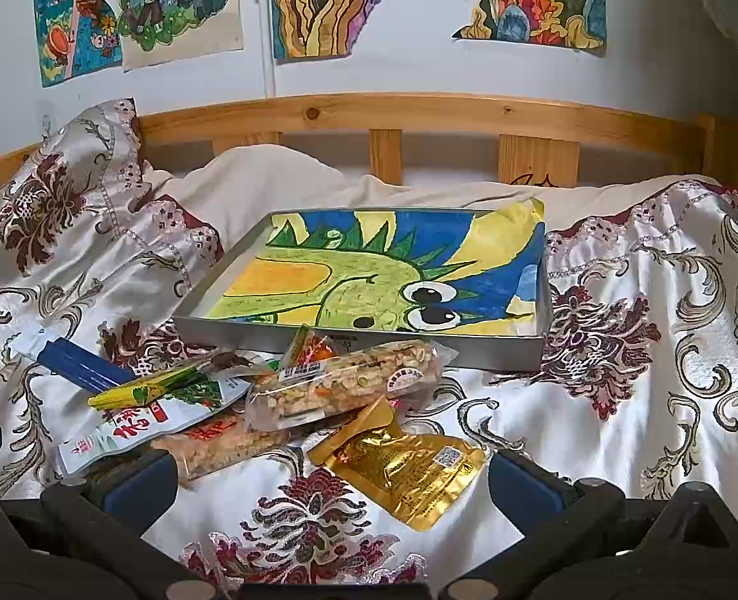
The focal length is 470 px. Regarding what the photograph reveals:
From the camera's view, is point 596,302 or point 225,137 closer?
point 596,302

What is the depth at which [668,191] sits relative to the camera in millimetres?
485

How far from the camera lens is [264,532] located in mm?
256

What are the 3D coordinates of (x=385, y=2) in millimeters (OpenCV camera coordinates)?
(34, -463, 646)

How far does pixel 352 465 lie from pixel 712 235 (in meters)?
0.40

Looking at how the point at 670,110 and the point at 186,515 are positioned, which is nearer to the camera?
the point at 186,515

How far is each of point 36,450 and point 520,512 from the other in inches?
13.38

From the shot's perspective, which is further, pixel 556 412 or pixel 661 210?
pixel 661 210

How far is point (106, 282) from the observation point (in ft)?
1.54

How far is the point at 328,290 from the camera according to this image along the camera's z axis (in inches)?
20.63

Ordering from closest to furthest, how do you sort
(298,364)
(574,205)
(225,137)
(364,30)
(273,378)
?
(273,378) < (298,364) < (574,205) < (364,30) < (225,137)

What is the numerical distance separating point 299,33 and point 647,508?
0.79 m

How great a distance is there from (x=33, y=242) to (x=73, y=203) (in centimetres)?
10.2

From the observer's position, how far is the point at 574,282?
0.47 metres

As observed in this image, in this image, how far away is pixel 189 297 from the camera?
0.49m

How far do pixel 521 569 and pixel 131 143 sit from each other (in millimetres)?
790

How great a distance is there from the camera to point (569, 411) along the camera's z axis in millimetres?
298

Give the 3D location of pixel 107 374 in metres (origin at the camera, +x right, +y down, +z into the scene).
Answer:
(-0.233, 0.064, 0.382)

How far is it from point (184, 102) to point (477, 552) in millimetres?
837

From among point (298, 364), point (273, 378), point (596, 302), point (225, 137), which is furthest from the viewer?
point (225, 137)

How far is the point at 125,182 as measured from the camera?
63.2cm

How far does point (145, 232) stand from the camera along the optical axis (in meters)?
0.57

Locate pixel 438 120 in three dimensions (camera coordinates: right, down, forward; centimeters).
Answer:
(10.2, -25.7, 65.4)
